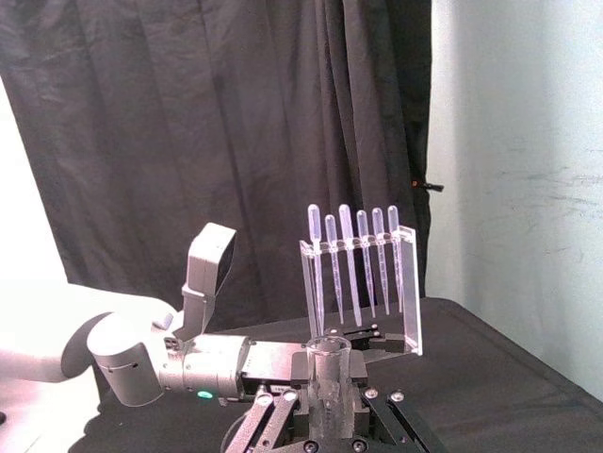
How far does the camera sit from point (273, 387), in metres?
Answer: Depth: 0.328 metres.
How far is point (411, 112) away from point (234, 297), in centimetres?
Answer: 81.0 centimetres
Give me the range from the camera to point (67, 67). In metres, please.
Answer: Estimated at 1.119 metres.
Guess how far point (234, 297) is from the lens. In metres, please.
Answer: Point (234, 297) sits about 1.258 metres away.
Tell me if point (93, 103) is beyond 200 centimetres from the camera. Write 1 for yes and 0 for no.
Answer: 0
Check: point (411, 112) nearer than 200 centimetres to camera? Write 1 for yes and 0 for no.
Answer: 1
